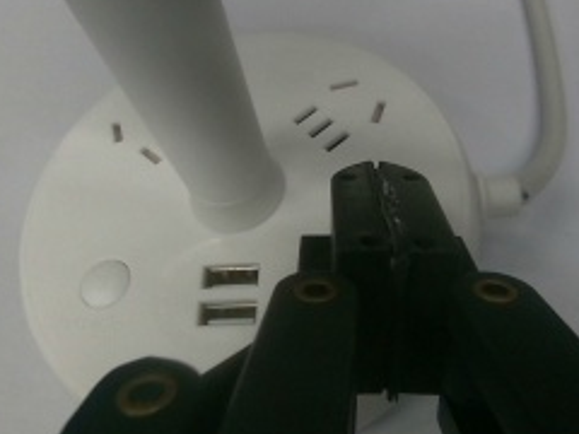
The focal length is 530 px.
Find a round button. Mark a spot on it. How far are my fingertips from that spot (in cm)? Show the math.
Where the fingertips would meet: at (363, 211), depth ≈ 11.2 cm
Round button: at (109, 285), depth ≈ 12.5 cm
Forward = object depth - fingertip depth = 12.5 - 11.2 = 1.3 cm
Right of the fingertips ≈ -5.9 cm
Down from the fingertips ≈ 1.9 cm
Distance = √(forward² + right² + down²) = √(1.3² + (-5.9)² + 1.9²) = 6.3 cm
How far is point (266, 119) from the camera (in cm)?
14.5
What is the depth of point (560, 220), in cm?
15.3
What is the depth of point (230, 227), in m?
0.126
